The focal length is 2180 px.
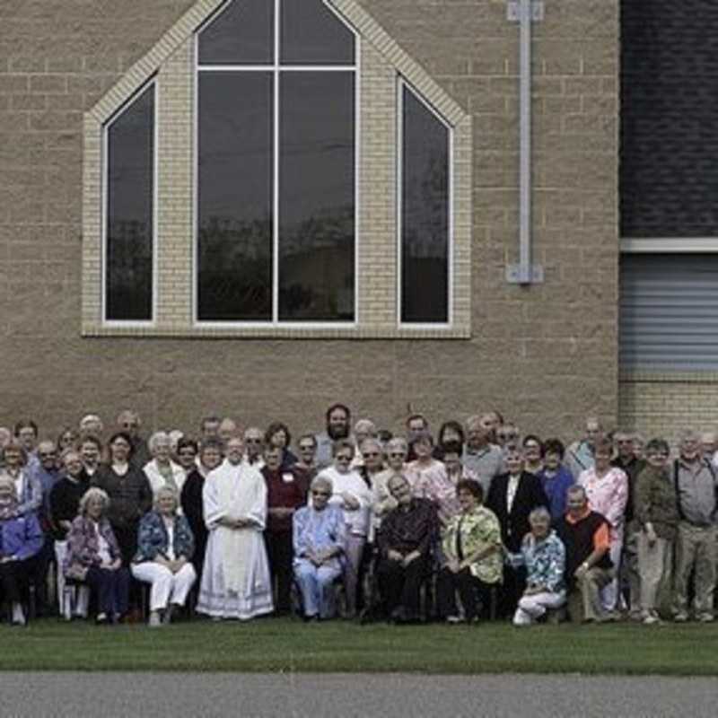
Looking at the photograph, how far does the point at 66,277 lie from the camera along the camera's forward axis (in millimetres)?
24297

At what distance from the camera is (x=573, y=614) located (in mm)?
19625

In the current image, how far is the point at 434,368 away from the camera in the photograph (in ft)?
79.1

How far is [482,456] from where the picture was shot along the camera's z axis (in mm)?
20500

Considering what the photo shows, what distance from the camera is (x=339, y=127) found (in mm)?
24344

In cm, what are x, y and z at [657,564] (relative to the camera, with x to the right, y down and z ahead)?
(270, 186, 1972)

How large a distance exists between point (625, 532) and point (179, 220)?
691 centimetres

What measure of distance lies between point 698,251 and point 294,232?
468cm

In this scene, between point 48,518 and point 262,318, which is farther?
point 262,318

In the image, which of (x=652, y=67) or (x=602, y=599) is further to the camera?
(x=652, y=67)

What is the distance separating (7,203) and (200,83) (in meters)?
2.53

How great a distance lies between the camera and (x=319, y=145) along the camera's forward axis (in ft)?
80.0

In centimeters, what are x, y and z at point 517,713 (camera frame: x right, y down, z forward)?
(100, 224, 1377)

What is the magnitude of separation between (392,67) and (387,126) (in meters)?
0.65

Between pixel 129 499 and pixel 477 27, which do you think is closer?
pixel 129 499

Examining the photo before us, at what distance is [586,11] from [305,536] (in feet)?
25.2

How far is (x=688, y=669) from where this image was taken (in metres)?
15.8

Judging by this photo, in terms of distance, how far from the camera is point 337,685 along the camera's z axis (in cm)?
1514

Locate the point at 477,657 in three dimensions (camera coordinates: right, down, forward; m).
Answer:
(0.90, 2.26, 16.53)

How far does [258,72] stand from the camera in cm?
2439

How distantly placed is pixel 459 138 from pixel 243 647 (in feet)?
28.0
